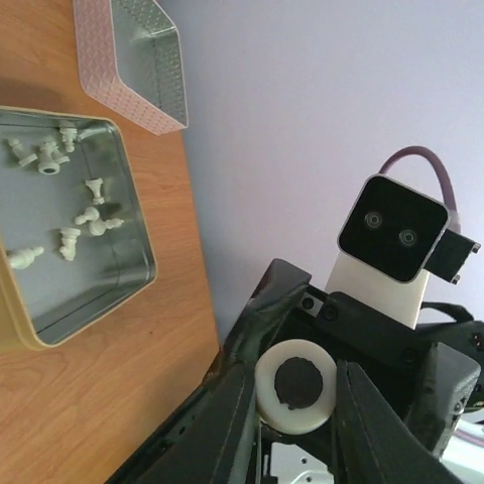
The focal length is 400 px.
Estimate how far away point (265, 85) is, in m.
0.731
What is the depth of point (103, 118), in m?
0.397
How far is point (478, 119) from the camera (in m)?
0.674
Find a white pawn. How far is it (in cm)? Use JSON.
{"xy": [23, 155], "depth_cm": 35.6}
